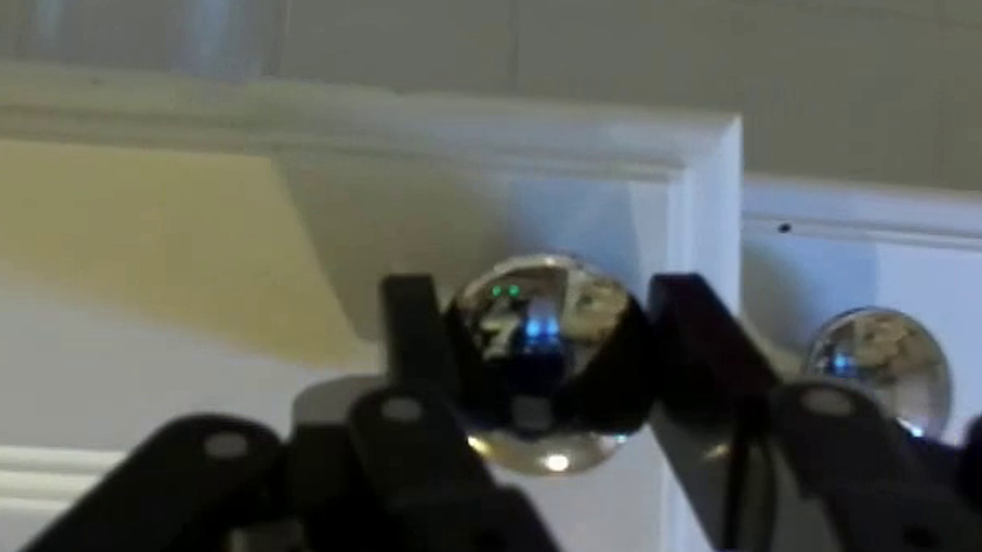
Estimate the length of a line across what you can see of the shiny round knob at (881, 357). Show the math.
Real size ≈ 3.1 cm
Opposite edges: (825, 325), (952, 398)
Apparent size = √((952 − 825)² + (398 − 325)²) = 146 px
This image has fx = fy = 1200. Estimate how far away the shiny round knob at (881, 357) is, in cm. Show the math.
Depth = focal length × real size ÷ apparent size = 1200 × 3.1 ÷ 146 = 25.5 cm
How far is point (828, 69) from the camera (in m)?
0.624
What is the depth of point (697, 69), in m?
0.610
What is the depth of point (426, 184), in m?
0.217
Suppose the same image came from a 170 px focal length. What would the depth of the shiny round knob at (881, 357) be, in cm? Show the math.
Depth = focal length × real size ÷ apparent size = 170 × 3.1 ÷ 146 = 3.6 cm
